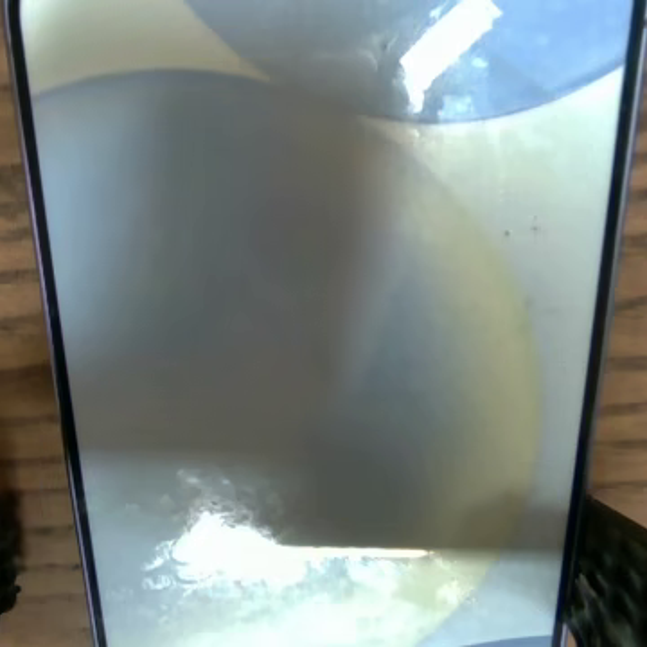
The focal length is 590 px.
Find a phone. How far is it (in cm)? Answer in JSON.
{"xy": [327, 169], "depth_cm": 7.9}
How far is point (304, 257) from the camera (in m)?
0.08
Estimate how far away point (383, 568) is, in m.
0.10
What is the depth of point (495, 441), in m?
0.09
